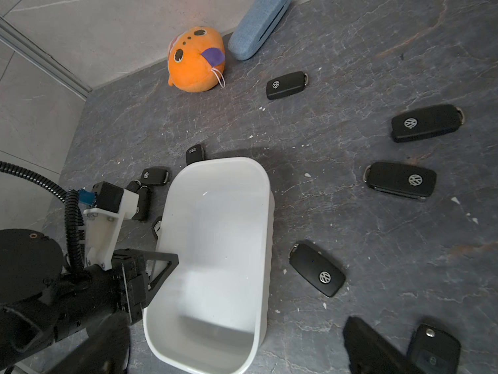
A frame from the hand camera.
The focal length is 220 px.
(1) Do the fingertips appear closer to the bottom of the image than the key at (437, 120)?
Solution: yes
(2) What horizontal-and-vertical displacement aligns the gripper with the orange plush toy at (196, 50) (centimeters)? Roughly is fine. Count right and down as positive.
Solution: [-8, -13]
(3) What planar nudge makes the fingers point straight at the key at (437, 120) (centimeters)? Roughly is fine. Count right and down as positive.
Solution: [23, -5]
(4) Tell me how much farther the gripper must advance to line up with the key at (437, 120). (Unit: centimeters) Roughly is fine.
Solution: 21
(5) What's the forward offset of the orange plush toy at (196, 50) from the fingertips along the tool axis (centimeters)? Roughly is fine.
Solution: 39
